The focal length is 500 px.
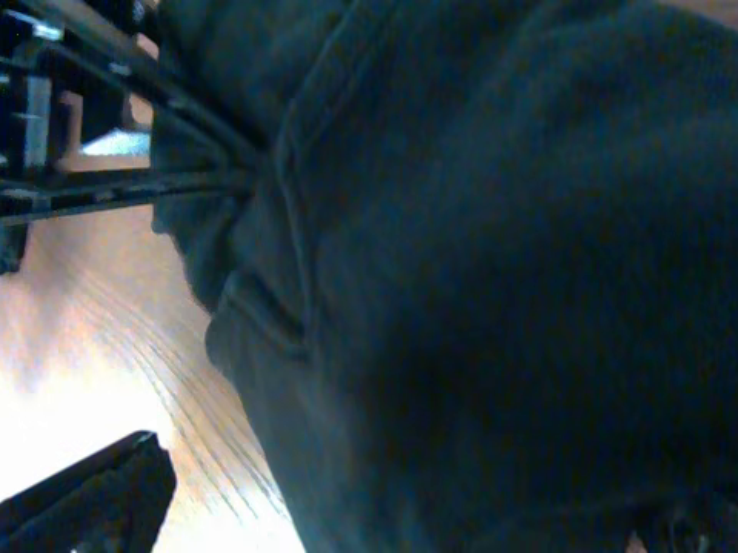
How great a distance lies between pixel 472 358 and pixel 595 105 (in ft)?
0.205

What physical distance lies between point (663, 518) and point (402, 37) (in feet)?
0.428

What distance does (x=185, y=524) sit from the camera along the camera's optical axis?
0.229 m

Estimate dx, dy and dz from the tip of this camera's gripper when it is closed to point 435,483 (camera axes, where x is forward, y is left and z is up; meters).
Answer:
(0.029, -0.011, -0.017)

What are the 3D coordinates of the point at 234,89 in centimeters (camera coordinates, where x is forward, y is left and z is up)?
(18.9, 5.0, 7.0)

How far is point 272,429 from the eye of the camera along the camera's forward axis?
0.175 metres

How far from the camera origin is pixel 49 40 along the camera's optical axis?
119mm

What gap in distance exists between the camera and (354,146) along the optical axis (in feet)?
0.501

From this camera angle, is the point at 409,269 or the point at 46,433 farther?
the point at 46,433

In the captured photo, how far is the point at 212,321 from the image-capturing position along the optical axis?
0.211m

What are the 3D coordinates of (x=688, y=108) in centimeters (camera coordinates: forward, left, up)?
(9.2, -6.1, 3.2)

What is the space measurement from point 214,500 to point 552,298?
174 millimetres

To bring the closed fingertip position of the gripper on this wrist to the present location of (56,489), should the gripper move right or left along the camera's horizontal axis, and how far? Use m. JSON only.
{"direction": "left", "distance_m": 0.048}

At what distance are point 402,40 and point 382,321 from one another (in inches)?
3.13

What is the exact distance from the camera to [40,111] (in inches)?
5.39

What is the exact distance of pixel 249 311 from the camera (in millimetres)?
187

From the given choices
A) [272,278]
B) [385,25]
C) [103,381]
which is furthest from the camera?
[103,381]

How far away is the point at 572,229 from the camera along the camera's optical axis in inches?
3.99

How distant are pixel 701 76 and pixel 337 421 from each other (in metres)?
0.122

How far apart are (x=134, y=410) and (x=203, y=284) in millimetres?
114

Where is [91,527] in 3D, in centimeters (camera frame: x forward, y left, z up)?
(7.7, 4.1, -3.8)

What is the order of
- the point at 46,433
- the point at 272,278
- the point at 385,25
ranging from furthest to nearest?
the point at 46,433
the point at 272,278
the point at 385,25

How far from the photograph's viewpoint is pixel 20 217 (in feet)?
0.476

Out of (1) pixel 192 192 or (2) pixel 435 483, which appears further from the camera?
(1) pixel 192 192

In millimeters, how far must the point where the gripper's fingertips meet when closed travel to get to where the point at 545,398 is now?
35

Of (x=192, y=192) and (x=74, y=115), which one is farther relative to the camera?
(x=74, y=115)

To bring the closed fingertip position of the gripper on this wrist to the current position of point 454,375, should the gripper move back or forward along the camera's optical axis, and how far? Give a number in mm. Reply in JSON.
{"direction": "forward", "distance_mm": 26}
